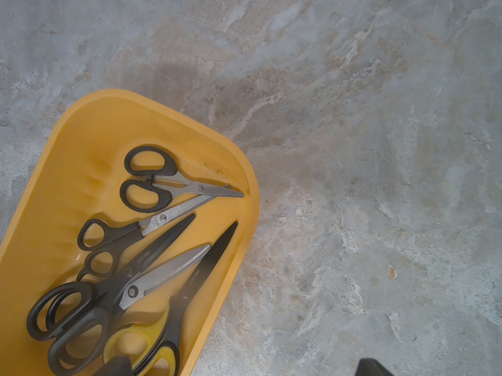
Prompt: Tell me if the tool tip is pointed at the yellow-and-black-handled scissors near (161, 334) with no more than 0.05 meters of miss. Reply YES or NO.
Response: NO

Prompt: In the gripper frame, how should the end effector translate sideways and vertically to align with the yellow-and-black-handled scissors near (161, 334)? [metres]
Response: left 0.076 meters; down 0.094 meters

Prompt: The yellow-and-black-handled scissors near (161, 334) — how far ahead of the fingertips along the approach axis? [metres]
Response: 0.095 meters

